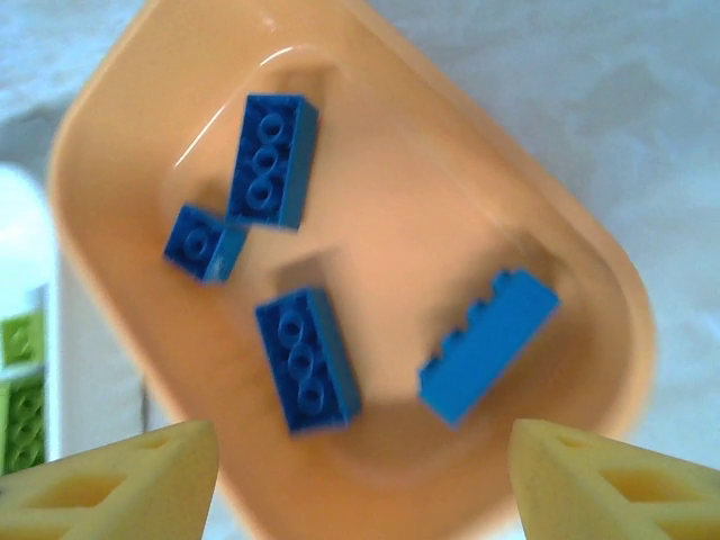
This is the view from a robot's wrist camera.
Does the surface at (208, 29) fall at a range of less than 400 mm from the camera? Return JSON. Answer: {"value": true}
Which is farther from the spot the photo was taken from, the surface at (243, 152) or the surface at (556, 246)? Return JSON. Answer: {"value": "surface at (243, 152)"}
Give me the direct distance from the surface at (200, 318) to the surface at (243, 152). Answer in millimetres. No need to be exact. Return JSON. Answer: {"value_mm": 86}
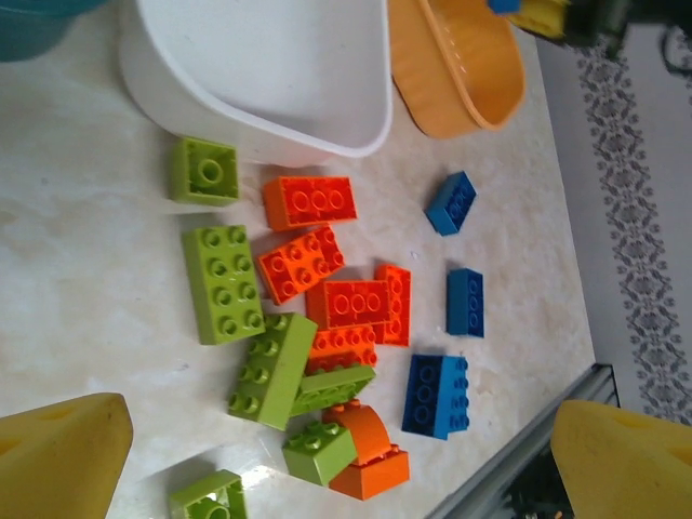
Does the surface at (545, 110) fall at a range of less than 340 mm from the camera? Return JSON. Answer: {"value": false}
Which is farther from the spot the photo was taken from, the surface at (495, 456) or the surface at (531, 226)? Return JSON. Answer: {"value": "surface at (531, 226)"}
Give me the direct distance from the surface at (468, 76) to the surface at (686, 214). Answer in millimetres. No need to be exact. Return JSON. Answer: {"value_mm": 432}
